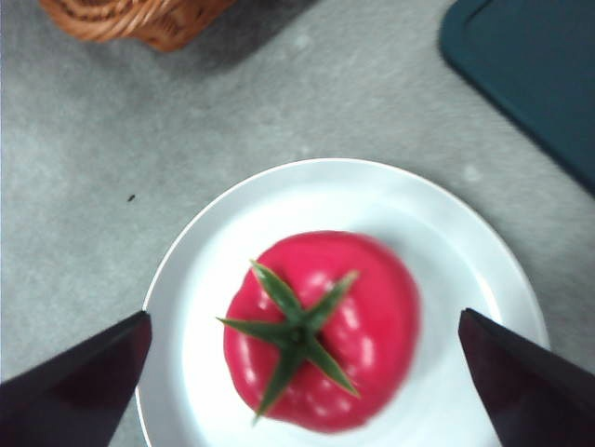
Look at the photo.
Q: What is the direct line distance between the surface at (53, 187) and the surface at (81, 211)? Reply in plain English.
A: The distance separating the surface at (53, 187) and the surface at (81, 211) is roughly 2.6 cm.
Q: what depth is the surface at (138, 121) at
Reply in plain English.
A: The distance from the camera to the surface at (138, 121) comes out to 25.5 cm.
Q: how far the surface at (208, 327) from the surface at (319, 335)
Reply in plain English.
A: Going straight from the surface at (208, 327) to the surface at (319, 335) covers 8.9 cm.
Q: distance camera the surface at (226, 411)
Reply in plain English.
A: The z-distance from the camera to the surface at (226, 411) is 20.6 cm.
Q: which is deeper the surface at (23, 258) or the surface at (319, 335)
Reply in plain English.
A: Comparing the surface at (319, 335) and the surface at (23, 258), the more distant object is the surface at (23, 258).
